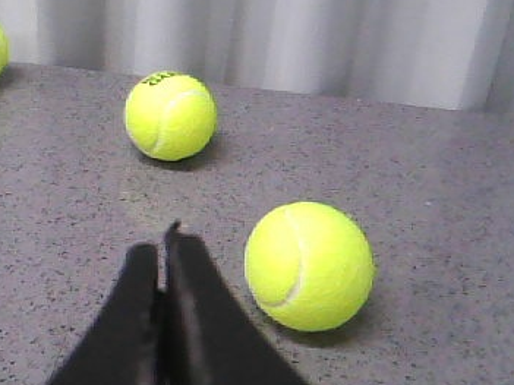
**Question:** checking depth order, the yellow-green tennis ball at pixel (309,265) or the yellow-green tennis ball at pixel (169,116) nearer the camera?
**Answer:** the yellow-green tennis ball at pixel (309,265)

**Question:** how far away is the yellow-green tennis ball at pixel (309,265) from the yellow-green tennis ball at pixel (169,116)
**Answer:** 176 millimetres

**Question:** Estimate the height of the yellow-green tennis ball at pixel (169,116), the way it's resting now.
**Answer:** 60 millimetres

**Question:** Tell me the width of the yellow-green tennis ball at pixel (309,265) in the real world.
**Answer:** 65 millimetres

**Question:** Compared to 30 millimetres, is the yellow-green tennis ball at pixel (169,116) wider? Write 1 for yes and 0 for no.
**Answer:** 1

